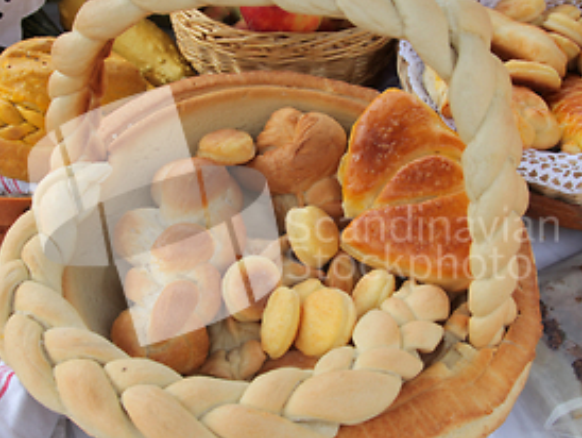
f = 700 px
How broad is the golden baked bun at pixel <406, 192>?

8.4 cm

